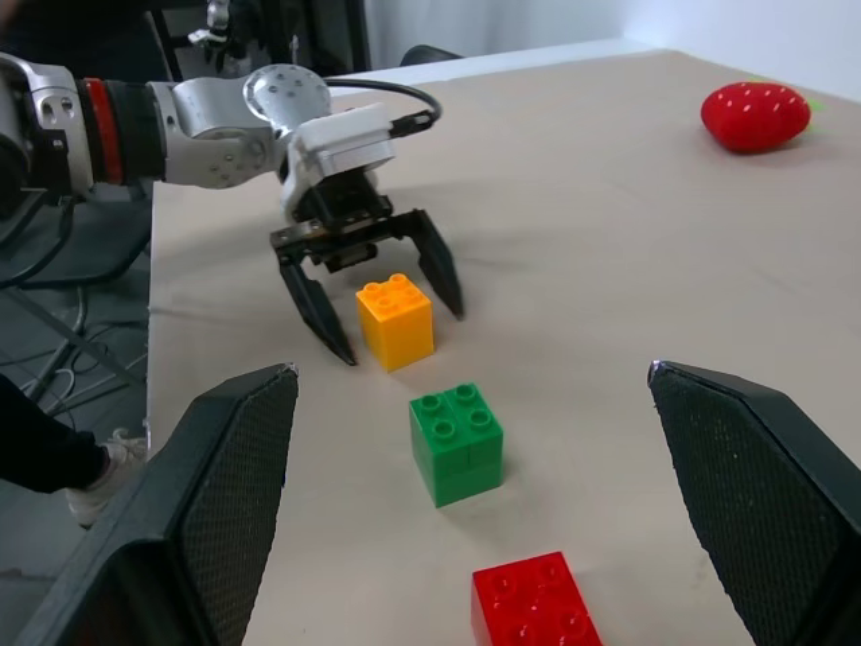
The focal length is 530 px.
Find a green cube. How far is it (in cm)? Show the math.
Location: (455, 429)
Opposite edges: (440, 393), (475, 493)
Size in pixels = sqrt((475 - 440)^2 + (493 - 393)^2) = 106 px
True size: about 4.3 cm
Depth = focal length * true size / size in pixels = 530 * 4.3 / 106 = 21.5 cm
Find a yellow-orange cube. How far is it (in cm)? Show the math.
Location: (396, 315)
Opposite edges: (385, 283), (411, 362)
Size in pixels = sqrt((411 - 385)^2 + (362 - 283)^2) = 83 px
True size: about 4.4 cm
Depth = focal length * true size / size in pixels = 530 * 4.4 / 83 = 28.1 cm
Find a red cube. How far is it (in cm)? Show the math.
Location: (528, 602)
Opposite edges: (472, 598), (581, 598)
Size in pixels = 581 - 472 = 109 px
True size: about 3.0 cm
Depth = focal length * true size / size in pixels = 530 * 3.0 / 109 = 14.6 cm
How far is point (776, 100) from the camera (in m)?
0.479
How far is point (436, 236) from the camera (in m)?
0.328
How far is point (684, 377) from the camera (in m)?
0.089
